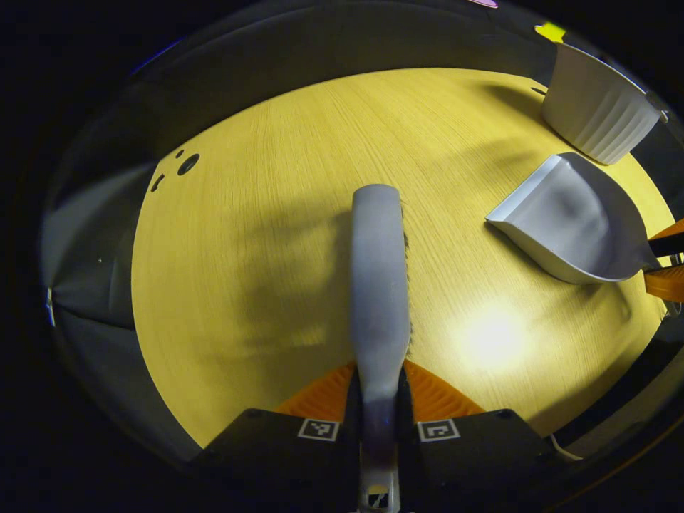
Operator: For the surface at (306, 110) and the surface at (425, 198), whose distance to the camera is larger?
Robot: The surface at (306, 110)
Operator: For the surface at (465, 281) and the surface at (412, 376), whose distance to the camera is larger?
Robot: The surface at (465, 281)
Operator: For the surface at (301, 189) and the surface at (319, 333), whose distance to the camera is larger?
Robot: The surface at (301, 189)
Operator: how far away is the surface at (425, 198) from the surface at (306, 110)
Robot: ~0.24 m
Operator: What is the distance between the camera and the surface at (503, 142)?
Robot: ~0.20 m
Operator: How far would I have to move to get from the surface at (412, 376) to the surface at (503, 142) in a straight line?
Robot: ~0.31 m
